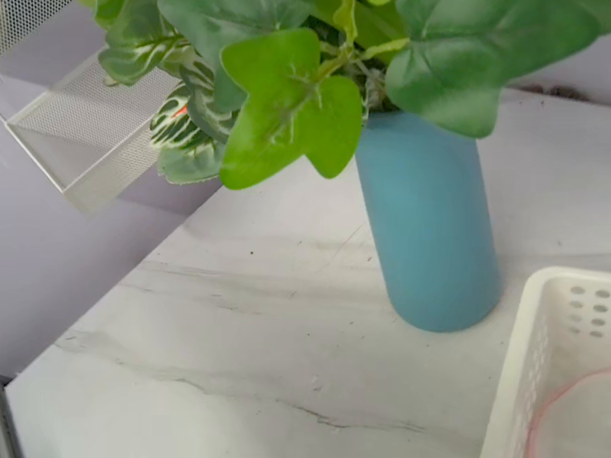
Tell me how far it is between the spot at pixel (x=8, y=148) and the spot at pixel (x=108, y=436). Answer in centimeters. ~34.8 cm
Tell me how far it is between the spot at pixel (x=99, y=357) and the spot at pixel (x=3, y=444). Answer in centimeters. ~14.8 cm
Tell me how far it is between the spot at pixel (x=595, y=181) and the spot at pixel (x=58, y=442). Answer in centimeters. ~62.9 cm
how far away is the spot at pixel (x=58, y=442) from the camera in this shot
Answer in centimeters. ~50.6 cm
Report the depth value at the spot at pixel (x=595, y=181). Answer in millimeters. ~482 mm
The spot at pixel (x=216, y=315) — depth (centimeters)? ~55.1 cm
